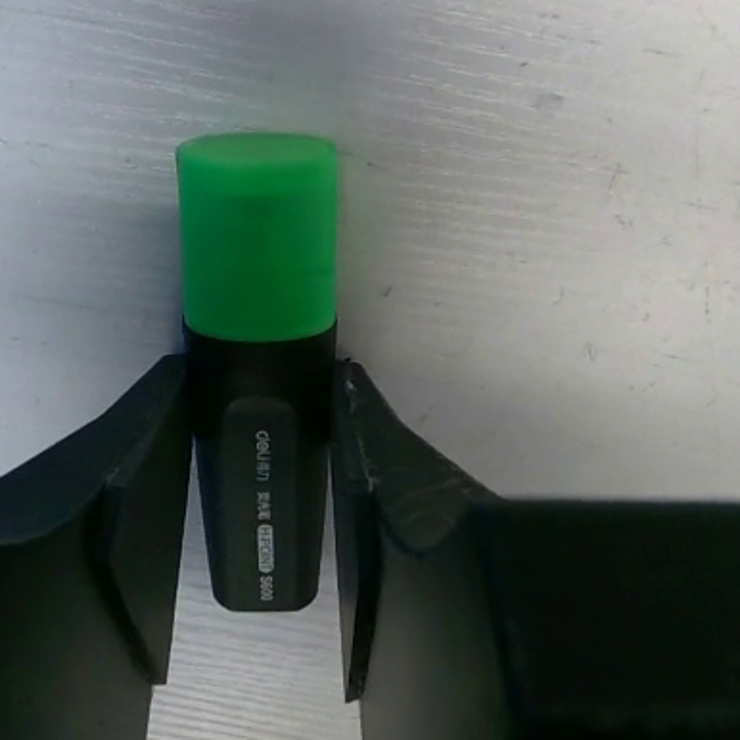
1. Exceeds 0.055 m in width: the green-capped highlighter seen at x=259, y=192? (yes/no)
No
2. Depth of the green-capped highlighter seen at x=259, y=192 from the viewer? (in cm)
11.6 cm
